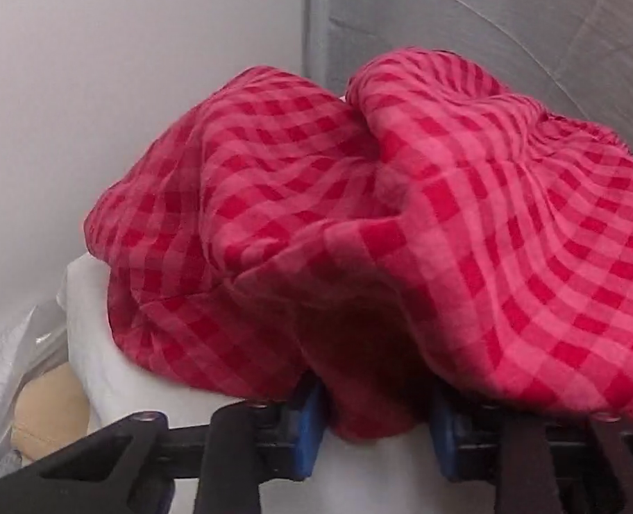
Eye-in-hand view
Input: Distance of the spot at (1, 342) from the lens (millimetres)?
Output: 285
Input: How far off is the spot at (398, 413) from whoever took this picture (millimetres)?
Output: 129
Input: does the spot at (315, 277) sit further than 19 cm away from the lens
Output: no
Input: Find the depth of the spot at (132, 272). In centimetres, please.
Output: 17.0
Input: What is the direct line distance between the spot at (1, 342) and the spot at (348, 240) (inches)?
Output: 11.3
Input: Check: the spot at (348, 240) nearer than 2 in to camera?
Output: no
